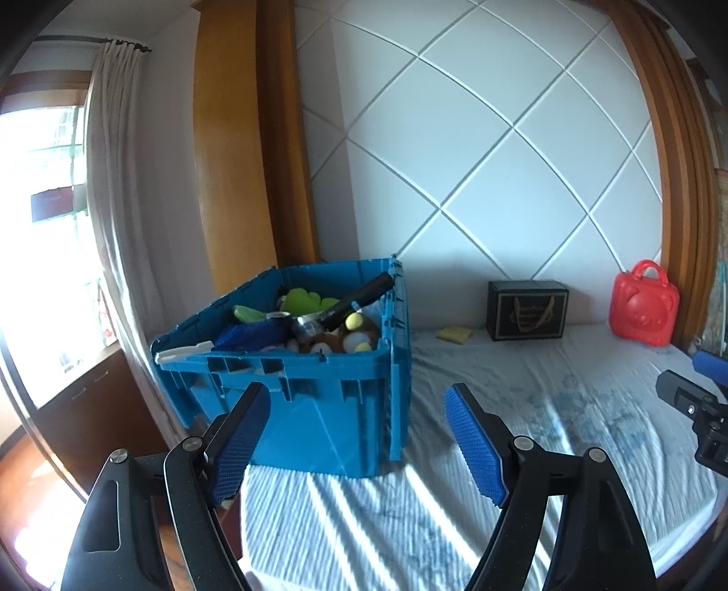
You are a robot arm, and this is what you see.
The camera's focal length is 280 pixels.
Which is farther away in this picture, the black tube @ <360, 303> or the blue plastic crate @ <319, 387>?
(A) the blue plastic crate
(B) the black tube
(B)
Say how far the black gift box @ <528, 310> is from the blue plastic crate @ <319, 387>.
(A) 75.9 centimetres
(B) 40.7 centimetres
(A)
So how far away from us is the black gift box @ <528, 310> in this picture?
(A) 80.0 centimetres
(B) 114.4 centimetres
(A)
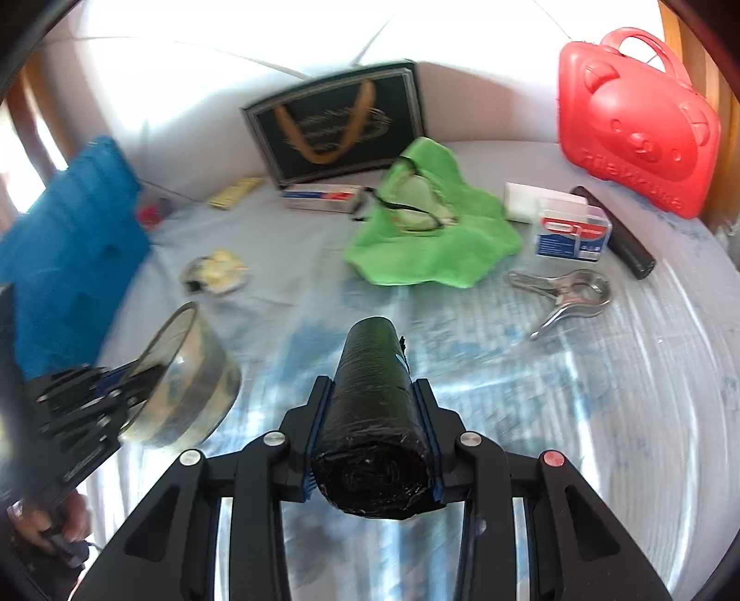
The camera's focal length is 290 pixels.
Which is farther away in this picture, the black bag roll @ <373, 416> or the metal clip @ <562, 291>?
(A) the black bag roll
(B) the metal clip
(B)
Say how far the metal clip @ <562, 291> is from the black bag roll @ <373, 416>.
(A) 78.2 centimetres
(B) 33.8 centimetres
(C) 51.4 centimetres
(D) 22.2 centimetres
(D)
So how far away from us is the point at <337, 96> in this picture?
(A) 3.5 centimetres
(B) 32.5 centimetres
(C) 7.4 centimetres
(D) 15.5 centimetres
(B)
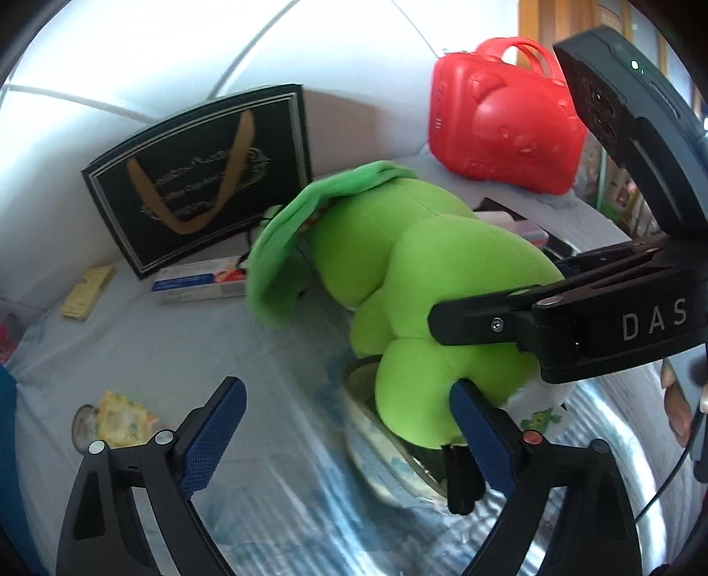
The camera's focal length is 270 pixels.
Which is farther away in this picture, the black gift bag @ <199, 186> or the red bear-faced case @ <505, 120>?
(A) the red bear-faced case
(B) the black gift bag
(A)
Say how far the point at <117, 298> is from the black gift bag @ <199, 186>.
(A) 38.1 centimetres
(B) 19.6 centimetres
(B)
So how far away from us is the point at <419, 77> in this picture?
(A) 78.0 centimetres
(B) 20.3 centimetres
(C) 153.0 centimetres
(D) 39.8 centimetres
(D)
